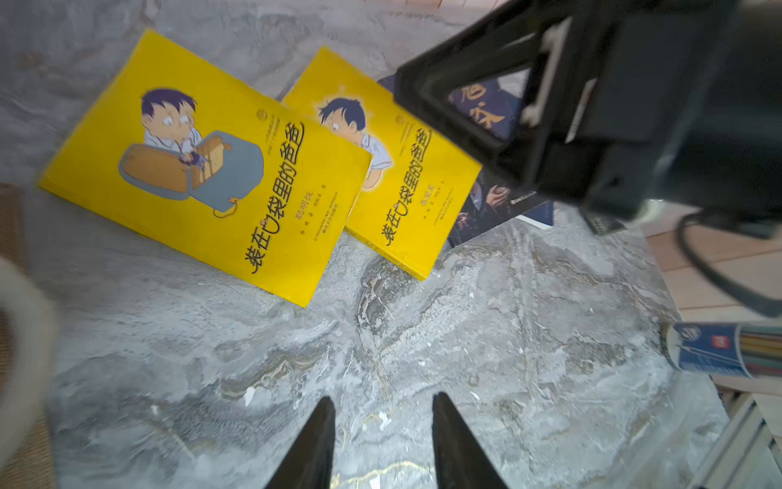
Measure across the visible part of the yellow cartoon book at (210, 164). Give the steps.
True size ~ 14.4 cm
Edge pixels: (172, 247), (247, 85)
Size in the image = sqrt((247 - 172)**2 + (247 - 85)**2) = 179 px
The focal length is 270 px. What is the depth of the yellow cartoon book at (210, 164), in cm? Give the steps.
Depth = focal length * true size / size in the image = 270 * 14.4 / 179 = 21.7 cm
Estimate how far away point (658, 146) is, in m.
0.08
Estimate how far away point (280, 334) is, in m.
0.24
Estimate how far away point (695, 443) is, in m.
0.38
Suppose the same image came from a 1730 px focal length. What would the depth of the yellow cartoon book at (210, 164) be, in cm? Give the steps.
Depth = focal length * true size / size in the image = 1730 * 14.4 / 179 = 139.2 cm
